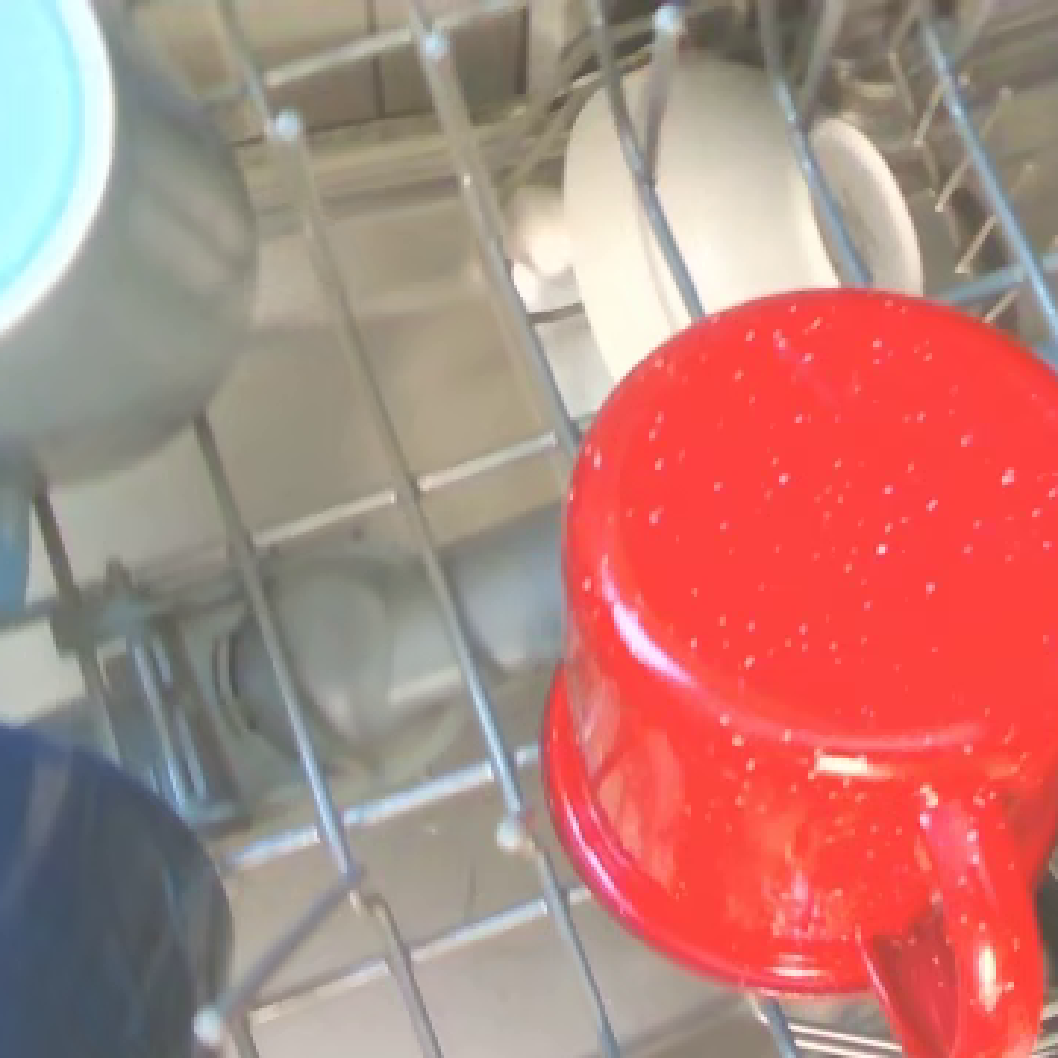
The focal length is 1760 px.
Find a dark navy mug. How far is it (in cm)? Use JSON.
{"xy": [4, 924], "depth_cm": 23.5}
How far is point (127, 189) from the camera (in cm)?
24.8
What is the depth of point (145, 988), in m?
0.25
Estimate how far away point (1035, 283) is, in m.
0.34
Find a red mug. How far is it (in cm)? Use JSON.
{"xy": [853, 536], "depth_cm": 23.3}
